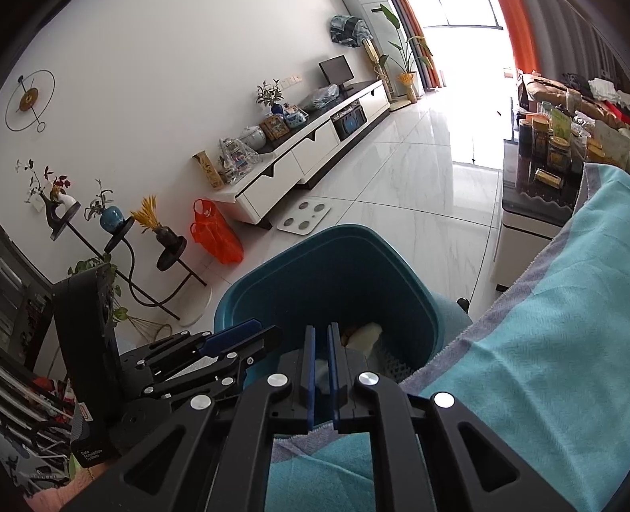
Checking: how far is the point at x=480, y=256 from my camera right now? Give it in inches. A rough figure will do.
33
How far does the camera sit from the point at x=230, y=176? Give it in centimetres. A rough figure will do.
144
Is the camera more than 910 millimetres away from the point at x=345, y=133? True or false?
True.
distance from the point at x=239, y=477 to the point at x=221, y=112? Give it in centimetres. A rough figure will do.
185
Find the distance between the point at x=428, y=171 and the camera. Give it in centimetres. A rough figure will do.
134
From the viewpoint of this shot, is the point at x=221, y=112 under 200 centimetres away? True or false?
True.
